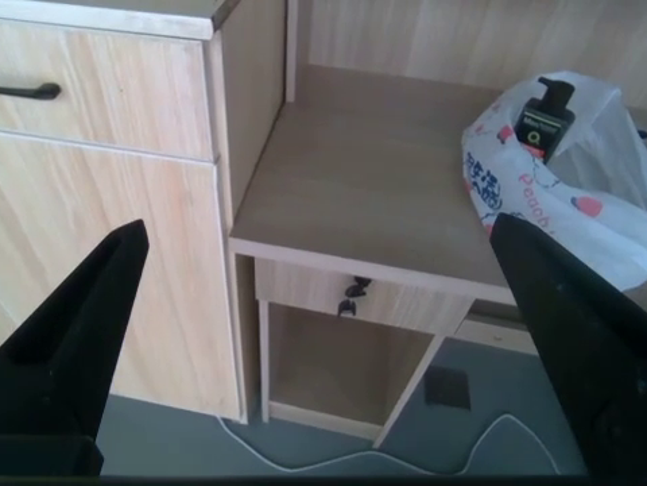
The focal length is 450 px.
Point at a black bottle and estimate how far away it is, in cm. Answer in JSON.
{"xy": [547, 119], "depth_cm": 55.2}
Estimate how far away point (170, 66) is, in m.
0.381
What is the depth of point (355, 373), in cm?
99.6
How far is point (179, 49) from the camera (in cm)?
36.8
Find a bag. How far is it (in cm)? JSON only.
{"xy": [595, 197], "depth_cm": 44.7}
